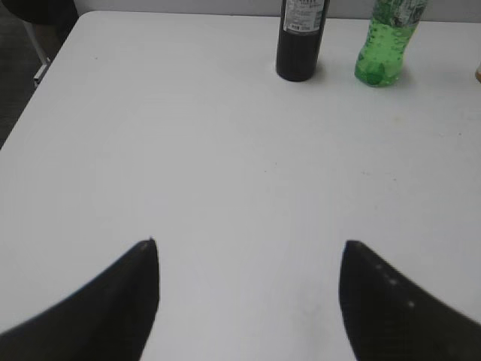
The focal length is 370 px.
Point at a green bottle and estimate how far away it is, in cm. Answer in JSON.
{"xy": [394, 20], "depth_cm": 45.6}
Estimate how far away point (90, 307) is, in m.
0.079
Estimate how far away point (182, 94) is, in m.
0.509
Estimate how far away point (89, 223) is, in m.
0.377
